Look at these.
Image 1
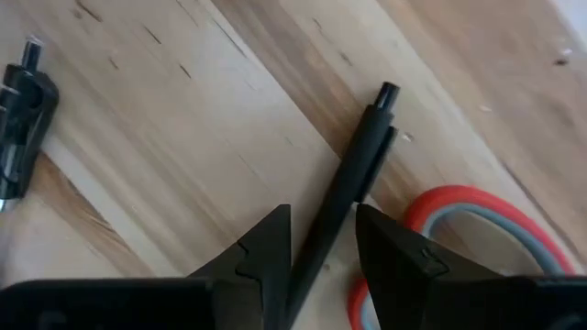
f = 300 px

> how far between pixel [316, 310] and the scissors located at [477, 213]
~71 millimeters
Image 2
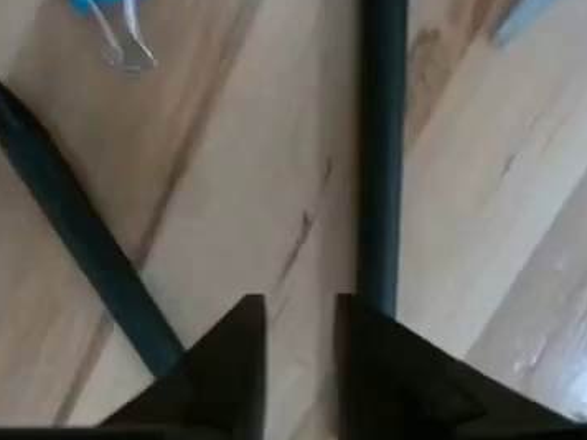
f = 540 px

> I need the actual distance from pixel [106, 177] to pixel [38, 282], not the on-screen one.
~31 millimeters
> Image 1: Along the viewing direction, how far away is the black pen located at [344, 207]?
~106 millimeters
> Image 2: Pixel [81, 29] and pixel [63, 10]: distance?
~5 millimeters
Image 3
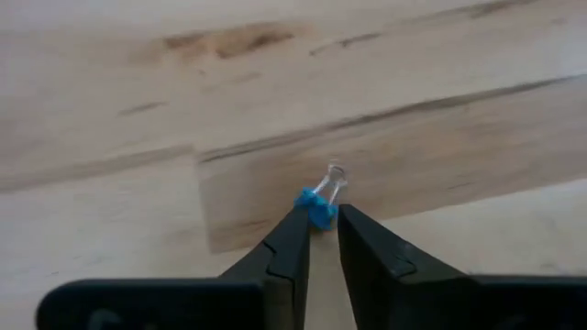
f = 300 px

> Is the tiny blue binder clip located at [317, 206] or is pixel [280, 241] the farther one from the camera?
the tiny blue binder clip located at [317, 206]
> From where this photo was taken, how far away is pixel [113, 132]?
~113 millimeters
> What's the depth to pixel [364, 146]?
~120 millimeters
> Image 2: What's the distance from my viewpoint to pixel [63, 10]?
~109 millimeters
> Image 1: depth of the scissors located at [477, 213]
~102 millimeters
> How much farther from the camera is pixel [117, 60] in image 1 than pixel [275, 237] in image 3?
32 millimeters
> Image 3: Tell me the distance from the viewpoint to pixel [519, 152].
~125 millimeters
